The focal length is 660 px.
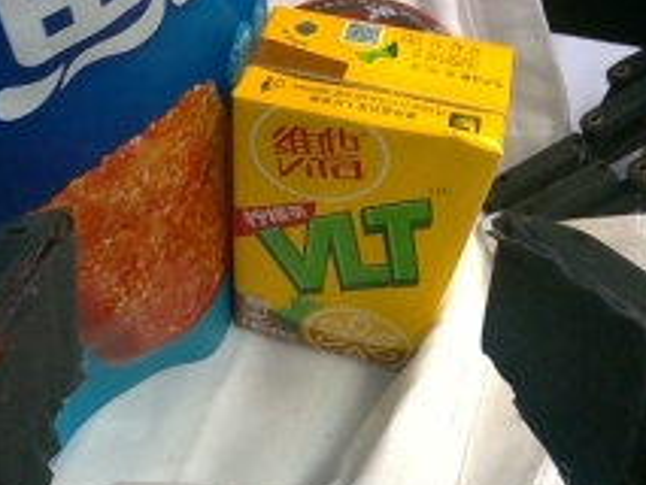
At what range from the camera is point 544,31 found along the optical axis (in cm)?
25.1

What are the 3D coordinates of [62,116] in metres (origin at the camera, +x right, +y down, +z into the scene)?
(-0.051, -0.025, 0.124)

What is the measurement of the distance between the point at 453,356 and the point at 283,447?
0.202 feet

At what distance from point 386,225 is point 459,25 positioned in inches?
4.82

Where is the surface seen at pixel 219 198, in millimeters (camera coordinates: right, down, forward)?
(-30, -13, 188)

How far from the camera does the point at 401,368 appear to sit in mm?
227

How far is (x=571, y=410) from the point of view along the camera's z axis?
3.49 inches

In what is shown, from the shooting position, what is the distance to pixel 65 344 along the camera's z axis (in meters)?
0.087

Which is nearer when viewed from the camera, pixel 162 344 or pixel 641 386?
pixel 641 386

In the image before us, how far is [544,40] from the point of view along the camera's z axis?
0.253m

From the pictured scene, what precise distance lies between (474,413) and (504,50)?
9.6cm

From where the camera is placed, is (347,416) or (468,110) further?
(347,416)

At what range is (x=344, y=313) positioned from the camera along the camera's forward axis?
210mm

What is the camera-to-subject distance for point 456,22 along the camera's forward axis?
0.264 metres

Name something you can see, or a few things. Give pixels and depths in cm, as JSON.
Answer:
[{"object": "blue snack bag", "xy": [37, 56], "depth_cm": 11.3}, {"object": "juice box", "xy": [362, 198], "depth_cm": 17.3}]

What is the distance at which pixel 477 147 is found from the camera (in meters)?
0.152

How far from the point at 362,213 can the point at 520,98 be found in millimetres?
118

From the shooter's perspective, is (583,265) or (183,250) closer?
(583,265)
